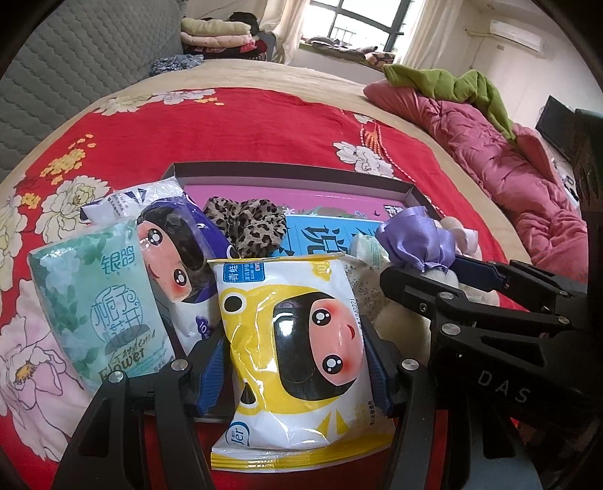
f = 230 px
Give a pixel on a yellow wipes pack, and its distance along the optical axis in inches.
(263,286), 4 inches

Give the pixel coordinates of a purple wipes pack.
(169,245)

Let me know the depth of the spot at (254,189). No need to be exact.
Estimated at 9 inches.

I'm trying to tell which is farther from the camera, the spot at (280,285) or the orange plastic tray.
I don't see any orange plastic tray in this image.

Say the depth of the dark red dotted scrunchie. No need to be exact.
I can't tell, because I don't see any dark red dotted scrunchie.

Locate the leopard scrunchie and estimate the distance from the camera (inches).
(245,222), 7 inches

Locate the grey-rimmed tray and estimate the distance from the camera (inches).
(286,169), 9 inches

